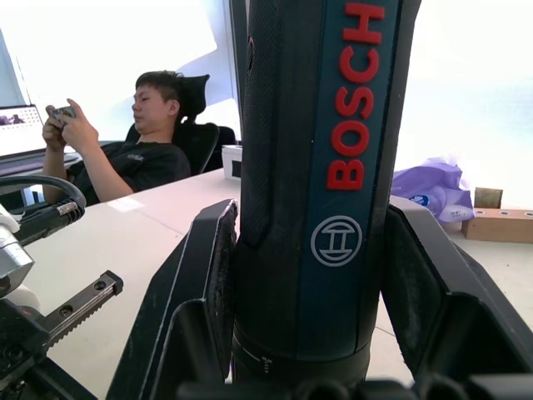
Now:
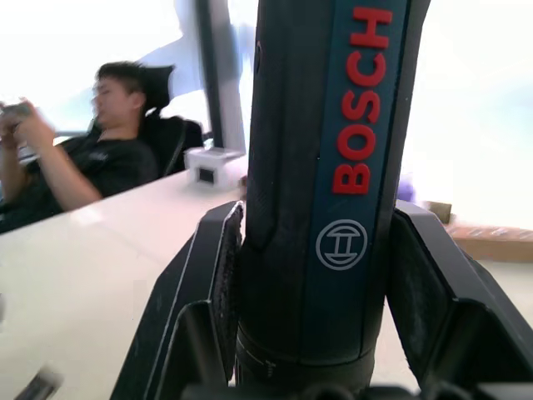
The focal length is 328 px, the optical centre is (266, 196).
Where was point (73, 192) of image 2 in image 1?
[112, 186]
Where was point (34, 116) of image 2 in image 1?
[80, 118]
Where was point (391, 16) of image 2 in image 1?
on the gripper
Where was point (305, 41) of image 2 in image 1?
on the gripper
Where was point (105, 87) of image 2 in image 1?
[144, 94]
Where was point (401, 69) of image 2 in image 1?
on the gripper
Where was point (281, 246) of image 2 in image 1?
on the gripper
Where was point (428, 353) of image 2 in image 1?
on the gripper
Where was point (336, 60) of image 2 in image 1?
on the gripper
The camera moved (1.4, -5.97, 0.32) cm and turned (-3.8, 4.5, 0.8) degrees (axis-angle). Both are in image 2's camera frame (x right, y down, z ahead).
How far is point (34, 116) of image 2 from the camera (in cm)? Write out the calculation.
Same point in image 1: (80, 118)
Lens distortion: small
Corrected for the turn = (80, 118) rotated by (3.8, -4.5, -0.8) degrees = (39, 93)
Parallax in y = 93 − 116 = -23 px
Pixels from centre = 93 − 196 = -103 px
Depth = (focal length × move down − pixels from centre × move ahead) / parallax = (328 × (-5.97) − (-103) × 0.32) / (-23) = (-1958.16 − (-32.96)) / (-23) = -1925.2 / (-23) = 83.7 cm
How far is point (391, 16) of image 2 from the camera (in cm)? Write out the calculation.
Same point in image 1: it moves with the camera, so can't triangulate
Estimated depth ≈ 6.0 cm
